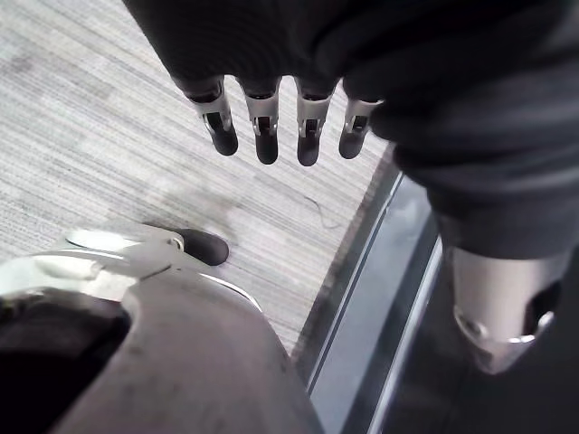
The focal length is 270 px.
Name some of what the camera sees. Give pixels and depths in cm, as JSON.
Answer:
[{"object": "floor", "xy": [109, 135], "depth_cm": 51.2}]

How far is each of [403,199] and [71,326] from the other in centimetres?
53.3

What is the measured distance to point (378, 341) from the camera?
511 mm

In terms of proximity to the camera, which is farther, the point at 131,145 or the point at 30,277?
the point at 131,145

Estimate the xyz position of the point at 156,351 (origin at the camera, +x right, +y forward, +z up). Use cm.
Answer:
(-4.7, 9.1, -4.2)

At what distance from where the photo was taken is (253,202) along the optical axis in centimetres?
58.2

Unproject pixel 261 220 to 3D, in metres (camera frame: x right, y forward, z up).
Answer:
(-0.079, 0.585, 0.009)

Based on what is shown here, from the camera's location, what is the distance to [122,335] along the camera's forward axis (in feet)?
0.34

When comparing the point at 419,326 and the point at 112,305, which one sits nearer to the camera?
the point at 112,305

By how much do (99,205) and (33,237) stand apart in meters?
0.12

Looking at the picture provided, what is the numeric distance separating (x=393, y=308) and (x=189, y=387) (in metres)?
0.50

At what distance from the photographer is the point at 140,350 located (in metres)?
0.09

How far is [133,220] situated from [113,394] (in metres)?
0.52

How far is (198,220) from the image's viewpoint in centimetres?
55.0

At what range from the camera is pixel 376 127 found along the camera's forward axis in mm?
74

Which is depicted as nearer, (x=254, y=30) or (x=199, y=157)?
(x=254, y=30)

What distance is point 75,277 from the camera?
0.453 feet

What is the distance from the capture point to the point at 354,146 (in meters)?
0.17
